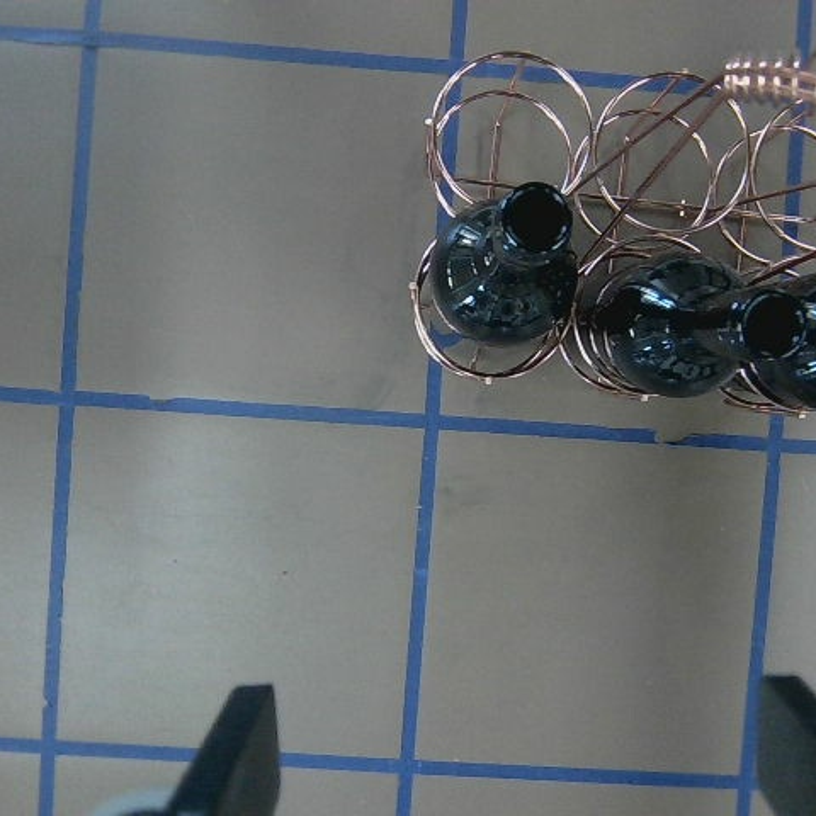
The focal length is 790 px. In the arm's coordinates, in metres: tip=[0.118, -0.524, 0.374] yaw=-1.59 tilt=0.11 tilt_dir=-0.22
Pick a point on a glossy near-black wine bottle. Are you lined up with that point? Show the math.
Glossy near-black wine bottle: at (519, 242)
Where the gripper would land: (460, 503)
Error right in the image ~ 0.015 m
Error up in the image ~ 0.119 m
Image right, in the arm's axes = (cos(yaw), sin(yaw)) = (cos(-1.59), sin(-1.59)) = (-0.019, -1.000)
Image up, in the arm's axes = (-sin(yaw), cos(yaw)) = (1.000, -0.019)
Move = error right * image right + error up * image up = 0.015 * (-0.019, -1.000) + 0.119 * (1.000, -0.019) = (0.119, -0.017) m
New position = tip + move = (0.118, -0.524) + (0.119, -0.017) = (0.237, -0.541) m
Distance to move = sqrt(0.119**2 + (-0.017)**2) = 0.120 m
Lined up (within 0.02 m)? 0.120 >= 0.02, so no
